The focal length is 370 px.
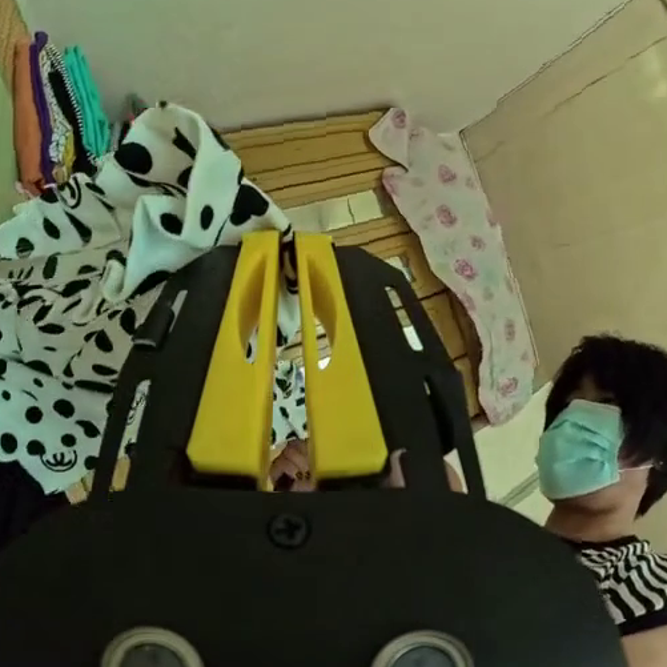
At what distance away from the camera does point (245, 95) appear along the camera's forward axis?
1.678 m

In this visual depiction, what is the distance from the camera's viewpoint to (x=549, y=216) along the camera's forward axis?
2.573 m

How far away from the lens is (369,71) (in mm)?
1783

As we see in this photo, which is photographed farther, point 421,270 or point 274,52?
point 421,270

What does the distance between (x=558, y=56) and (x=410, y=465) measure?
3091mm

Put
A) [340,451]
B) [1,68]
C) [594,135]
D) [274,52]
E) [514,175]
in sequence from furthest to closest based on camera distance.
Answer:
[514,175] → [594,135] → [274,52] → [1,68] → [340,451]

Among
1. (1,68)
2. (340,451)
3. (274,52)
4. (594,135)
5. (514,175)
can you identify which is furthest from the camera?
(514,175)

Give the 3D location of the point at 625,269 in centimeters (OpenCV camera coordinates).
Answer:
(203.8, -31.3, 215.7)

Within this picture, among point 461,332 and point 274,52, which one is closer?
point 274,52

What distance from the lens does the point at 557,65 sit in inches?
75.83

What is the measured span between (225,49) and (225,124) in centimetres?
68.7

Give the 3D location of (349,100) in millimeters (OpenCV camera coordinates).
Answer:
(136, -1484, 2105)

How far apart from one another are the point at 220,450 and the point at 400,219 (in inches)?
95.96

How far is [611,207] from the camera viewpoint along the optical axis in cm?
206.8

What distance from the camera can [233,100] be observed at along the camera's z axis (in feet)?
5.564

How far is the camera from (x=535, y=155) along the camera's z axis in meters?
2.442

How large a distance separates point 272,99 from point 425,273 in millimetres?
1464

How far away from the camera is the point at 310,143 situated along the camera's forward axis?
2.112m

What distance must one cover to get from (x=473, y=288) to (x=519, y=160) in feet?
3.966

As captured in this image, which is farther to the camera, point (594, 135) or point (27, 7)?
point (594, 135)

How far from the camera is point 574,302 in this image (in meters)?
2.651

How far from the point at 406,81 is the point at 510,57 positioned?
810 millimetres

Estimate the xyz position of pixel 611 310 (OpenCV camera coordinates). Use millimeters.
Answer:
(2052, -50, 2369)
